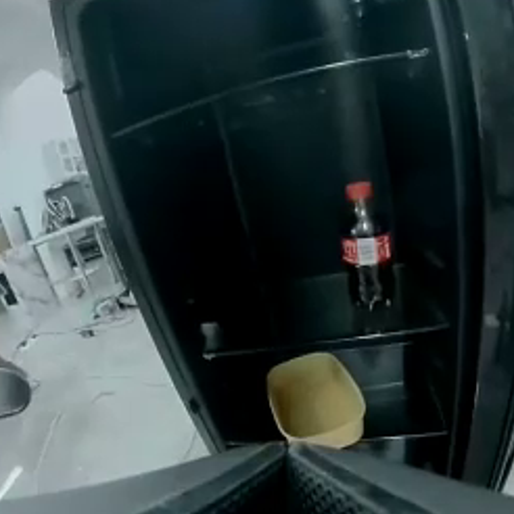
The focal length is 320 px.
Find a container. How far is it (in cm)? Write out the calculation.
Location: (316, 402)
Opposite edges: (274, 417), (357, 390)
Apparent size = sqrt((357 - 274)**2 + (417 - 390)**2) = 87 px
Actual size ~ 11.8 cm
Depth = focal length * actual size / apparent size = 320 * 11.8 / 87 = 43.4 cm
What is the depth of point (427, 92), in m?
0.23
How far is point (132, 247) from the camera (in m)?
0.30
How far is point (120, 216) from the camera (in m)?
0.28
